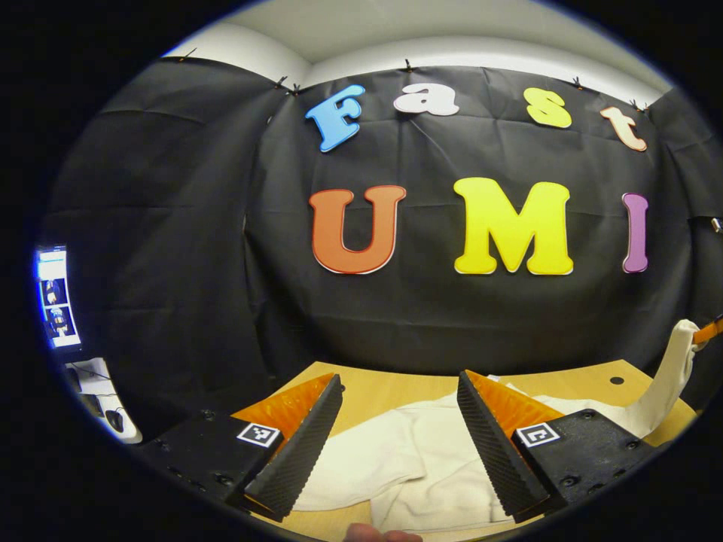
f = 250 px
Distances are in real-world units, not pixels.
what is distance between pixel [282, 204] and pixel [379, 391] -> 686 mm.
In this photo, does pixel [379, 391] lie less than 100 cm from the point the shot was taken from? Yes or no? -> Yes.
